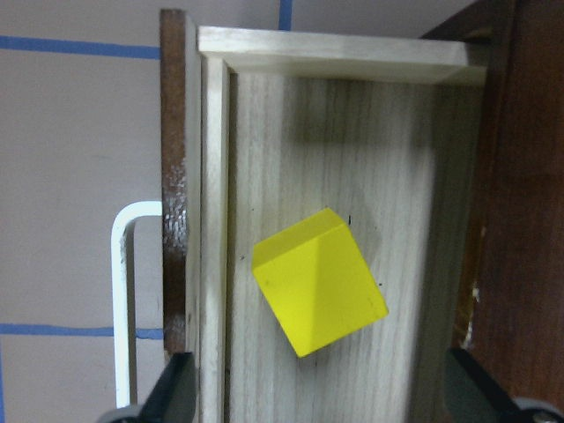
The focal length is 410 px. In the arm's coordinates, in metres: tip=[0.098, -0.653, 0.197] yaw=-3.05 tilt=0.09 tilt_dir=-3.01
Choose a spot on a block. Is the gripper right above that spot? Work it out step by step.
Block: at (314, 278)
Spot straight below the gripper: (301, 319)
Offset right in the image ≈ 0.006 m
Offset up in the image ≈ 0.021 m
Image right, in the arm's axes = (cos(yaw), sin(yaw)) = (cos(-3.05), sin(-3.05)) = (-0.996, -0.091)
Image up, in the arm's axes = (-sin(yaw), cos(yaw)) = (0.091, -0.996)
Move = offset right × image right + offset up × image up = 0.006 × (-0.996, -0.091) + 0.021 × (0.091, -0.996) = (-0.004, -0.021) m
Target = tip + move = (0.098, -0.653) + (-0.004, -0.021) = (0.094, -0.674) m
Distance to move = √((-0.004)² + (-0.021)²) = 0.021 m
Lined up (within 0.02 m)? 0.021 ≥ 0.02, so no
